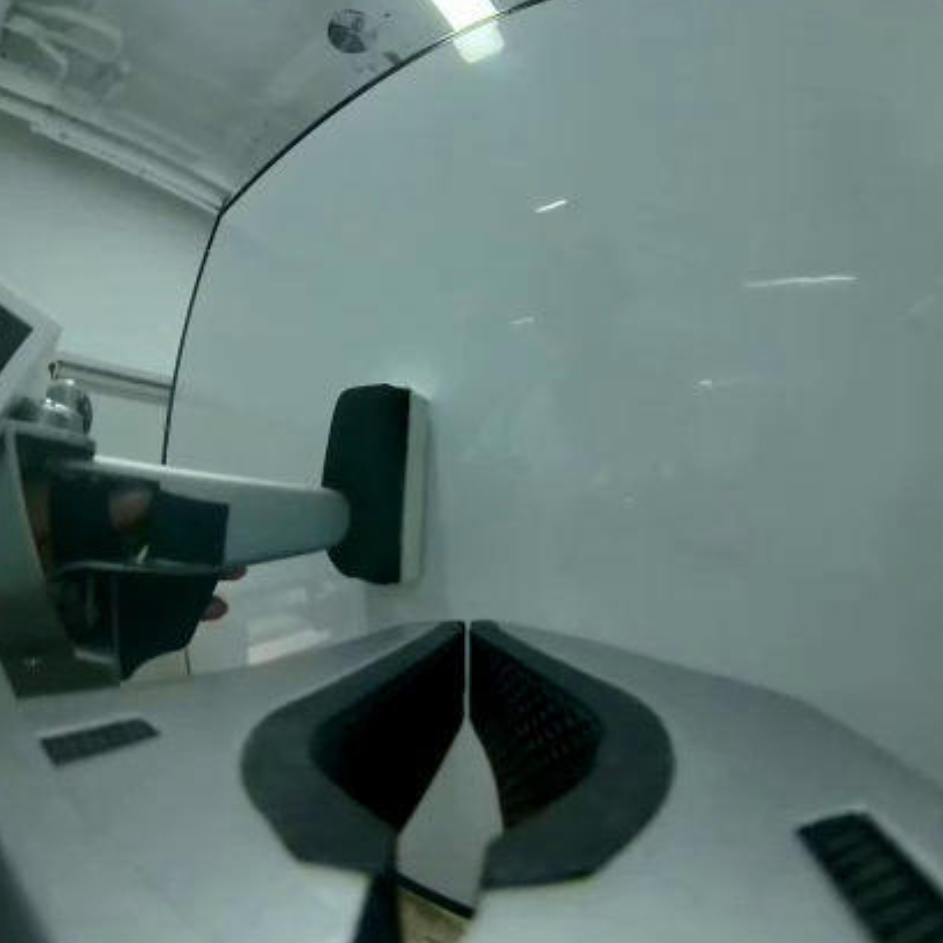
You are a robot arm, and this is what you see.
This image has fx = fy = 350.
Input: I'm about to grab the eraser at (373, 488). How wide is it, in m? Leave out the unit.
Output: 0.058
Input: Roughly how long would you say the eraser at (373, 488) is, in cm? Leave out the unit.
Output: 10.5
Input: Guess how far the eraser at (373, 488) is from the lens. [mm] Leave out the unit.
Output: 175
